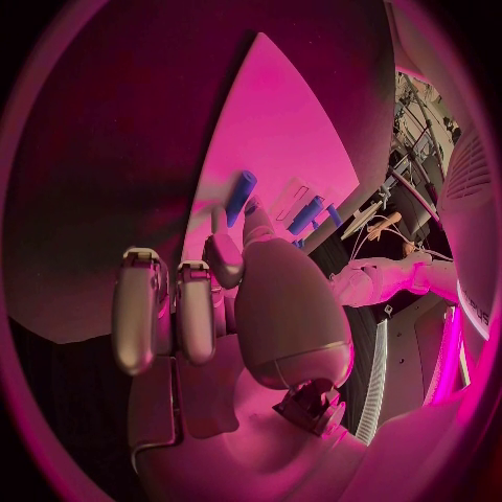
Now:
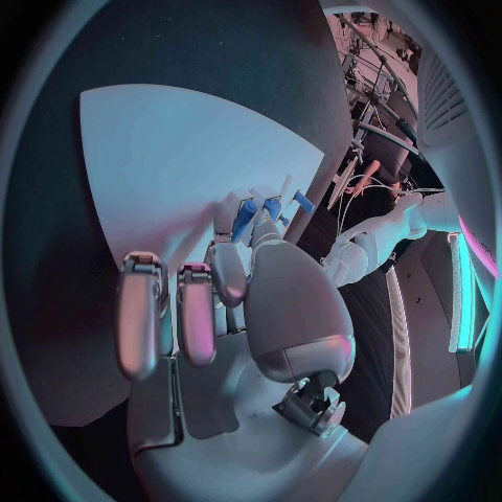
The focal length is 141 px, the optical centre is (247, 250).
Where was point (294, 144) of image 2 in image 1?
[343, 164]
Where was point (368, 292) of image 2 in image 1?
[358, 335]
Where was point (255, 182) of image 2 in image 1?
[311, 178]
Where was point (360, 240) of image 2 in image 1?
[369, 271]
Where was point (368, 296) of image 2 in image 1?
[357, 339]
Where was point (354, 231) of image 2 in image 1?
[366, 262]
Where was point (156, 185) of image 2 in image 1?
[263, 135]
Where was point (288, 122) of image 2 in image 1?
[346, 145]
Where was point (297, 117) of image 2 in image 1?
[353, 144]
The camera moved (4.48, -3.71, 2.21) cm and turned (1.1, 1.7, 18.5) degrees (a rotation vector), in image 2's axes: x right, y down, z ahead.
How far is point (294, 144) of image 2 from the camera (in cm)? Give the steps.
In image 1: (343, 164)
Lens distortion: too large to triangulate
Estimated depth ≈ 16.6 cm
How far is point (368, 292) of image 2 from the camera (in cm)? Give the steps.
In image 1: (358, 335)
Lens distortion: too large to triangulate
Estimated depth ≈ 154.8 cm
